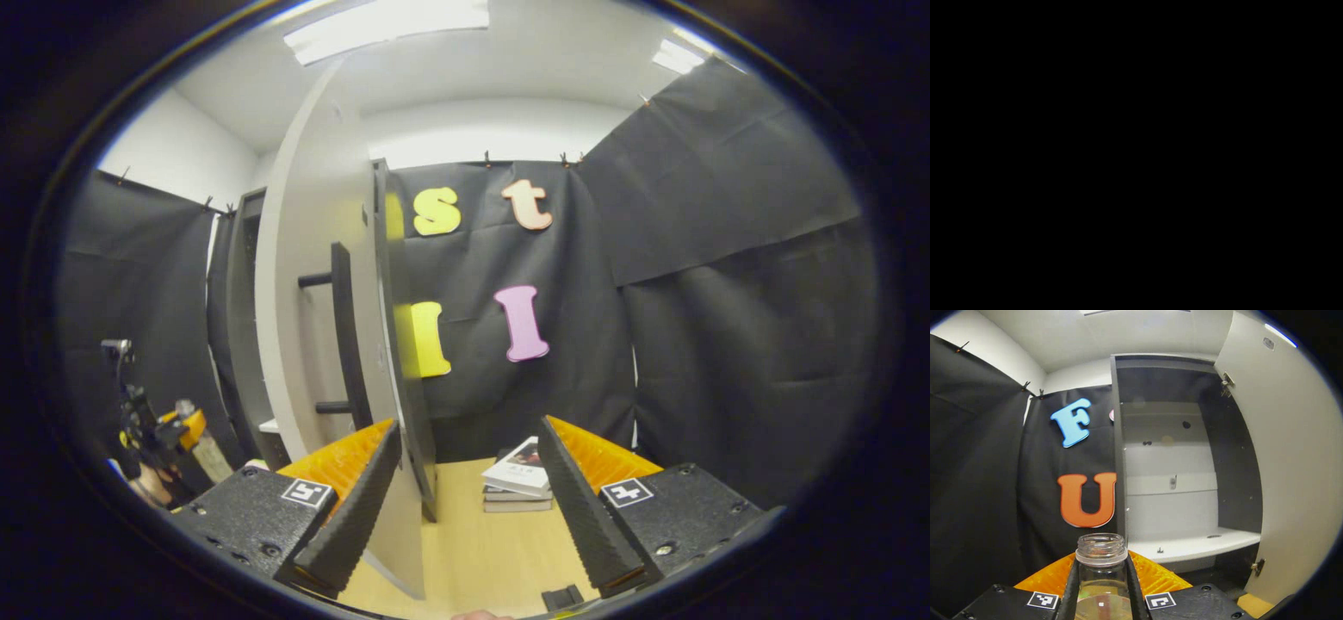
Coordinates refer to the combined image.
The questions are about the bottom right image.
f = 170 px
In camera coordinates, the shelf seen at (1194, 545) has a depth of 38 cm.
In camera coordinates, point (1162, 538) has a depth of 54 cm.
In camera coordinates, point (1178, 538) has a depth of 51 cm.
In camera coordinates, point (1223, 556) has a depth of 46 cm.
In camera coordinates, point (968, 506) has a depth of 45 cm.
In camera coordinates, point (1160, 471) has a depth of 61 cm.
